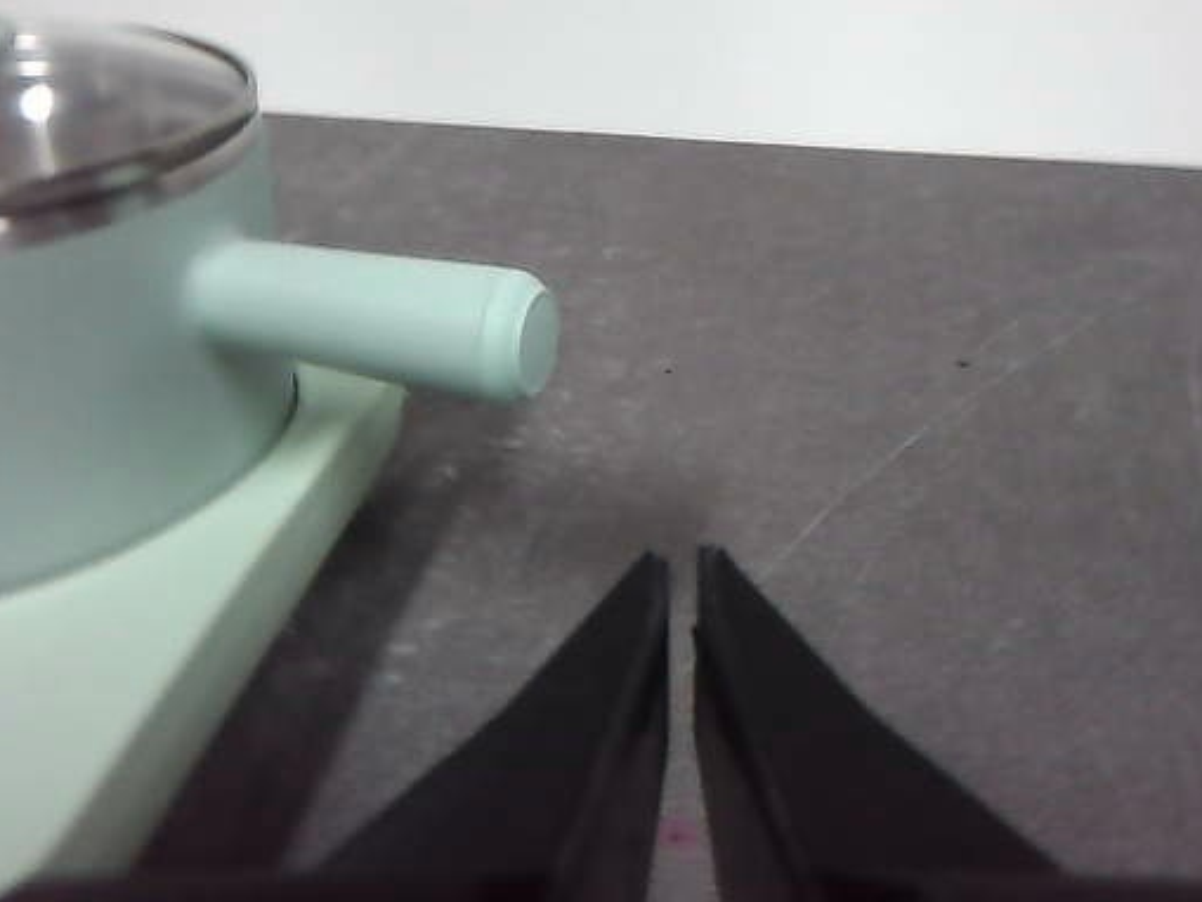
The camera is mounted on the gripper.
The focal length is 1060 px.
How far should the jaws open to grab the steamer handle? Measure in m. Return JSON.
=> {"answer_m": 0.029}
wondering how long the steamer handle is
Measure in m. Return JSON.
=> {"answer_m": 0.089}
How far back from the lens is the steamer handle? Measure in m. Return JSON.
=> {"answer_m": 0.244}
